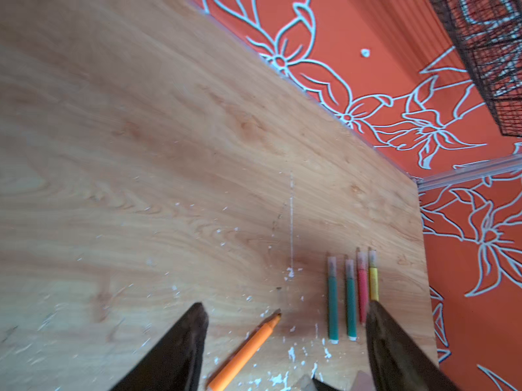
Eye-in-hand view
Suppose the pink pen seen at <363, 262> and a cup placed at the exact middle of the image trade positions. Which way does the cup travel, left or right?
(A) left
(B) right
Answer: (B) right
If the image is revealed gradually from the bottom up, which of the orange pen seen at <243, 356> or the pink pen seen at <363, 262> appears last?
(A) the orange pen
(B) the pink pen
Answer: (B) the pink pen
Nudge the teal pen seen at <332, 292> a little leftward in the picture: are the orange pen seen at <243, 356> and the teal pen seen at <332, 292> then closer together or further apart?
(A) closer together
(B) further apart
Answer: (A) closer together
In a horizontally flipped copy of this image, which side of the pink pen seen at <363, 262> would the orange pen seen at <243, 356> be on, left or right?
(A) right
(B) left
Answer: (A) right
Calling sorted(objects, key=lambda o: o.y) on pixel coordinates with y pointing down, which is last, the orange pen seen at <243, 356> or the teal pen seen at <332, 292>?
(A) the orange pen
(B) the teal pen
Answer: (A) the orange pen
